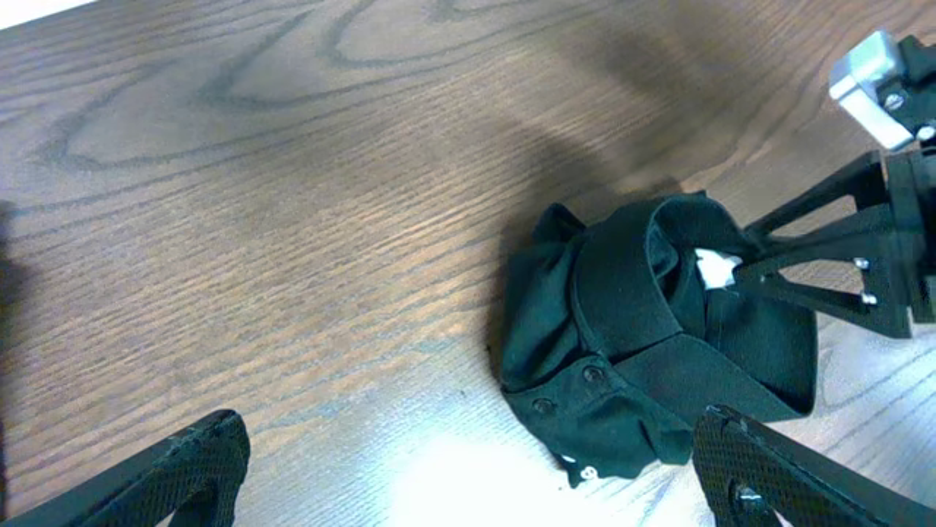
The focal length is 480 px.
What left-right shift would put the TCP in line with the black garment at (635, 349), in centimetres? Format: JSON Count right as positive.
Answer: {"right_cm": 9.4}
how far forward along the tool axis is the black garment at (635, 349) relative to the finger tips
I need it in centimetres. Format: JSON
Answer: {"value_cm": 15.2}
